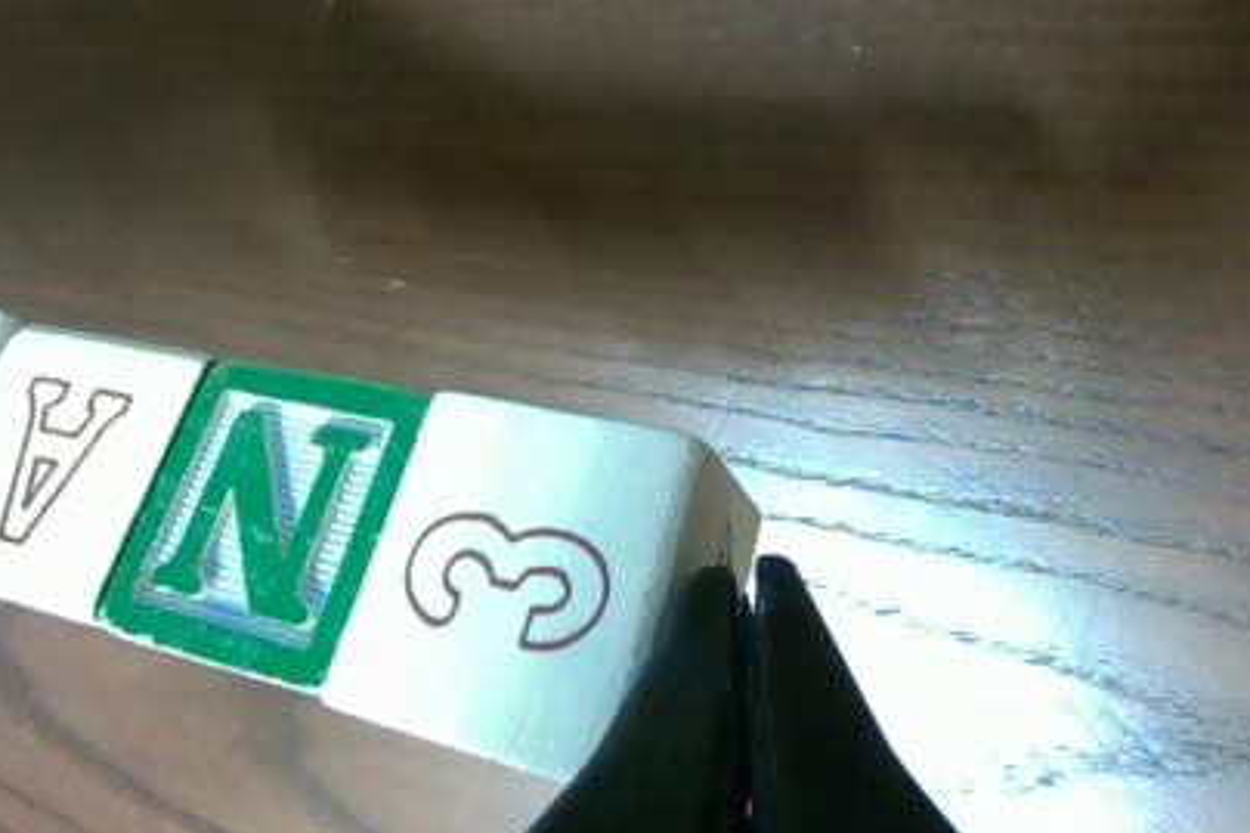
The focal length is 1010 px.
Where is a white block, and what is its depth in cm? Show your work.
Position in the image: (564, 512)
Edges: (488, 757), (611, 423)
Apparent size = sqrt((611 - 488)^2 + (757 - 423)^2) = 356 px
True size: about 3.0 cm
Distance = focal length * true size / apparent size = 1010 * 3.0 / 356 = 8.5 cm
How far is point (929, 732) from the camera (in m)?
0.17
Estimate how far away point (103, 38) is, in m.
0.22
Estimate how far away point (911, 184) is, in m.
0.16
